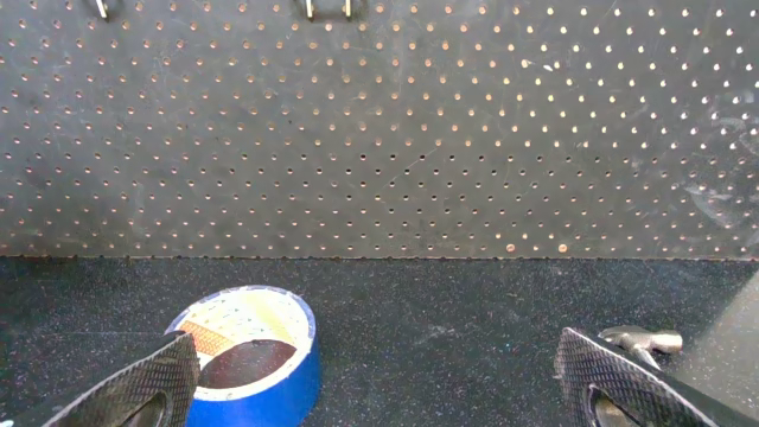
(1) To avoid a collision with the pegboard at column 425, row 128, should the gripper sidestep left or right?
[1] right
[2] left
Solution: 2
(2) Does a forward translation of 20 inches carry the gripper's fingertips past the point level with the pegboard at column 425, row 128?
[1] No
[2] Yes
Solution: 2
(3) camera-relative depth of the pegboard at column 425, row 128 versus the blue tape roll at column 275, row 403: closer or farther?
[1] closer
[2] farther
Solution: 2
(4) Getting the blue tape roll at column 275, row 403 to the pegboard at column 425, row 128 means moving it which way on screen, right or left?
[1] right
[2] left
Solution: 1
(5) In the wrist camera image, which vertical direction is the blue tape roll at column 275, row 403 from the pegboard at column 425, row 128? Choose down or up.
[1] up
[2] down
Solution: 2
